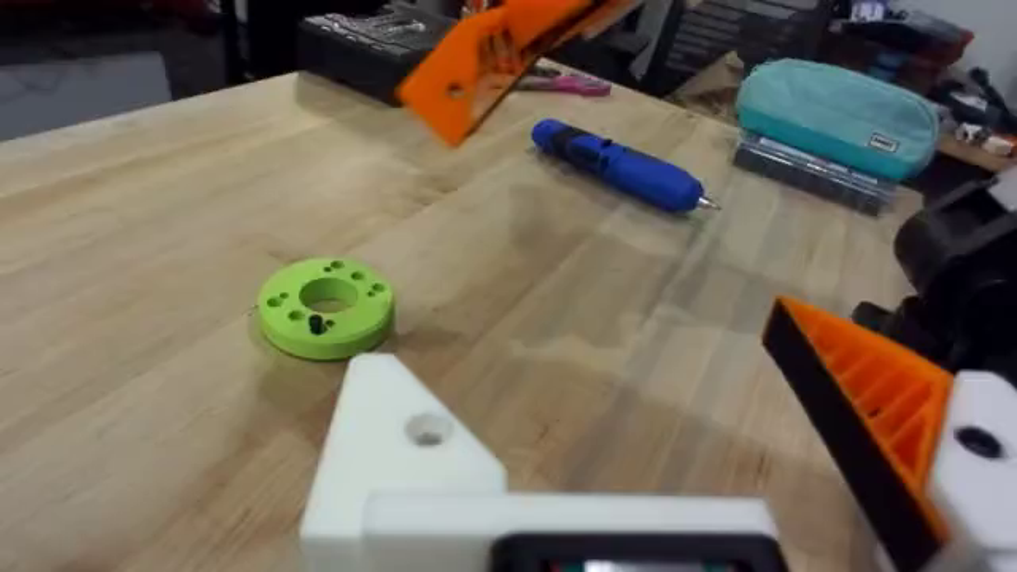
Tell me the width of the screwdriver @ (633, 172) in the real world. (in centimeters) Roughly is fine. Approximately 4 centimeters.
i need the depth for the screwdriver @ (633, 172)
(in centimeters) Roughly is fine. It's about 62 centimeters away.
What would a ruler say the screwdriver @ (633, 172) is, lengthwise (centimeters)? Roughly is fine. Approximately 23 centimeters.
